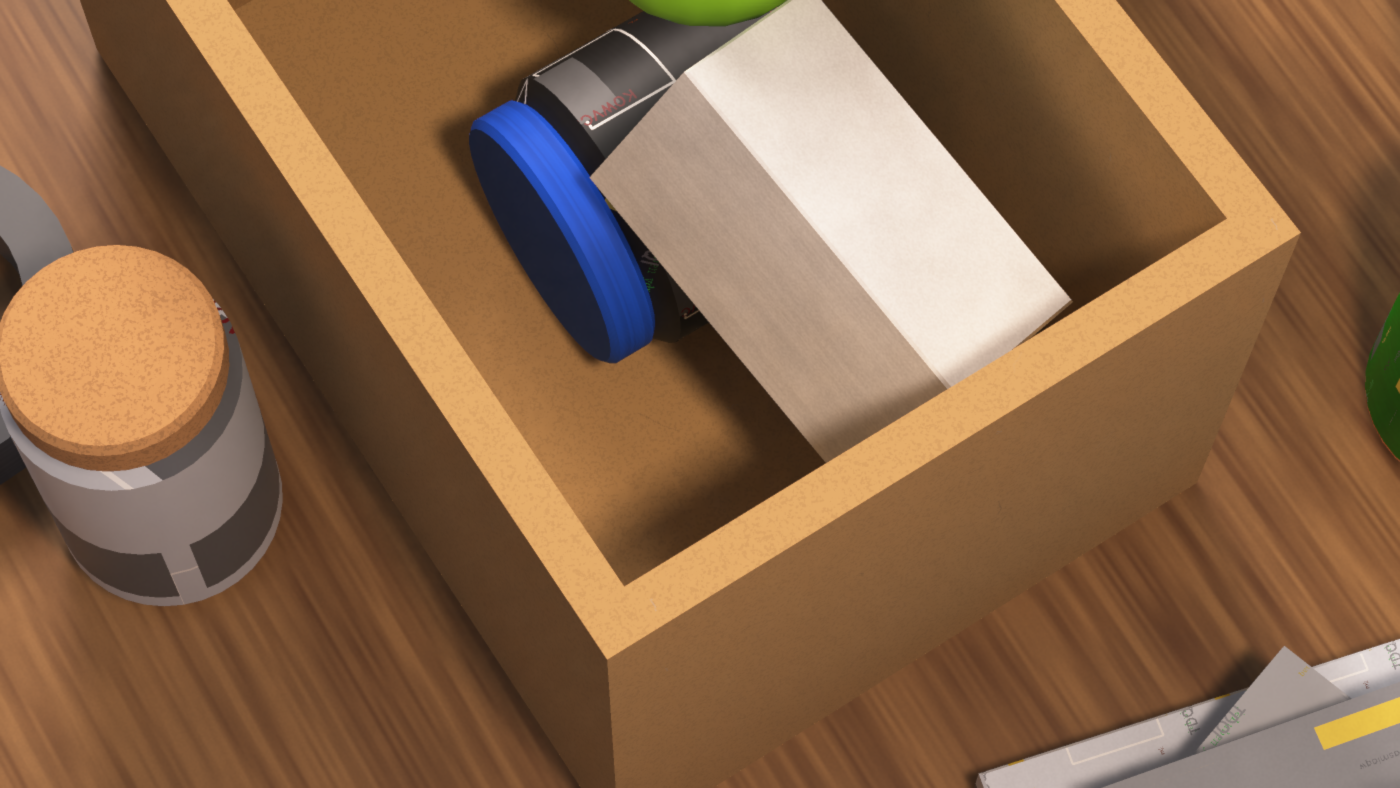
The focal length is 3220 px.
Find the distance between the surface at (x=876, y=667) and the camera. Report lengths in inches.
35.4in

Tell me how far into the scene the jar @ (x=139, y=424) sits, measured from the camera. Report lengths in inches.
32.2in

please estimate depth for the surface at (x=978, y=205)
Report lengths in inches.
32.8in

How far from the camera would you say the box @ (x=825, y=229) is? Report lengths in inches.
31.9in

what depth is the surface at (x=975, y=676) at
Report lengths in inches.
36.2in

